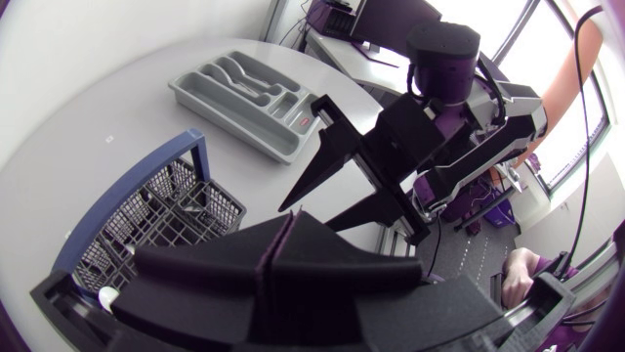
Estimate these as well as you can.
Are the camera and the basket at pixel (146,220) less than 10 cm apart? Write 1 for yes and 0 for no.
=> 0
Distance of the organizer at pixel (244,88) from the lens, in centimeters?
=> 56.8 cm or so.
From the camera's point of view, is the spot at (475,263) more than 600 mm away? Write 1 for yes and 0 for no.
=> 1
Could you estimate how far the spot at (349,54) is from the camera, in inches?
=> I'd say 45.0 in.
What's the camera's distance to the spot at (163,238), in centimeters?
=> Close to 19.8 cm.
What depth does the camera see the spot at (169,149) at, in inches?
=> Its depth is about 6.6 in.
